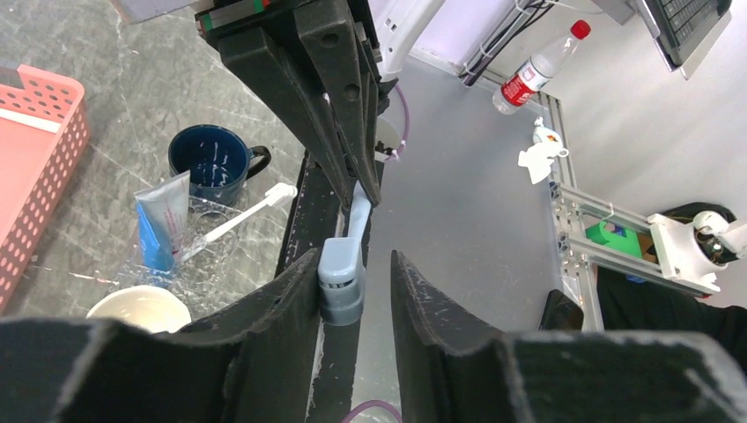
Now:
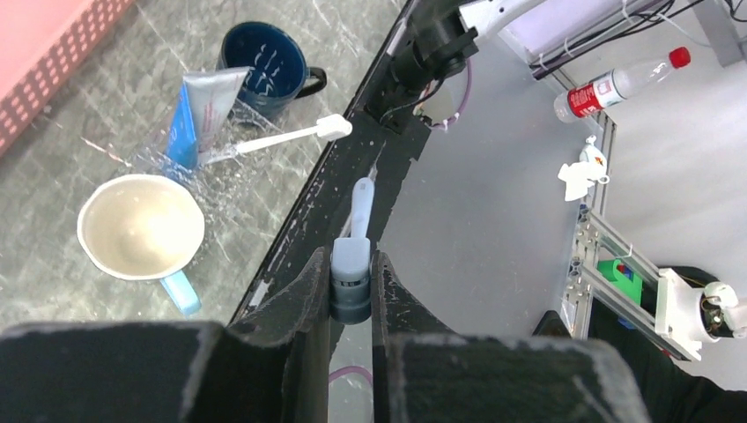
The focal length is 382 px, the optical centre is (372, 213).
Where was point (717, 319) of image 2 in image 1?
[717, 246]
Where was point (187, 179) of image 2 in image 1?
[167, 280]
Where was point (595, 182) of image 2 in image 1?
[557, 158]
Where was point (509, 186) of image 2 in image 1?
[474, 188]
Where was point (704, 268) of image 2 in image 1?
[704, 200]
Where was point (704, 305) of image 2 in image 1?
[699, 237]
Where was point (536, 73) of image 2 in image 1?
[466, 81]
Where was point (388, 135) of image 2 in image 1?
[344, 180]
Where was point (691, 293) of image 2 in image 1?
[683, 230]
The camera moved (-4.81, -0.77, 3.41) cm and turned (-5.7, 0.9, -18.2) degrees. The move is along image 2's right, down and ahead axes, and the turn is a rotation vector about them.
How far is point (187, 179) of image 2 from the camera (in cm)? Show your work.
Match in image 1: (167, 280)
Lens distortion: small
Corrected for the turn = (167, 280) rotated by (5.7, -0.9, 18.2) degrees = (155, 174)
Shift in x = 155 - 187 = -32 px
Pixels from centre = 155 - 372 = -217 px
Depth = (focal length * move right - pixels from centre * move ahead) / shift = (382 * (-4.81) - (-217) * 3.41) / (-32) = (-1837.42 - (-739.97)) / (-32) = -1097.45 / (-32) = 34.3 cm
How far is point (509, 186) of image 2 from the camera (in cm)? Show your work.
Match in image 1: (474, 188)
Lens distortion: small
Corrected for the turn = (474, 188) rotated by (5.7, -0.9, 18.2) degrees = (477, 183)
Shift in x = 477 - 509 = -32 px
Pixels from centre = 477 - 372 = 105 px
Depth = (focal length * move right - pixels from centre * move ahead) / shift = (382 * (-4.81) - 105 * 3.41) / (-32) = (-1837.42 - 358.05) / (-32) = -2195.47 / (-32) = 68.6 cm
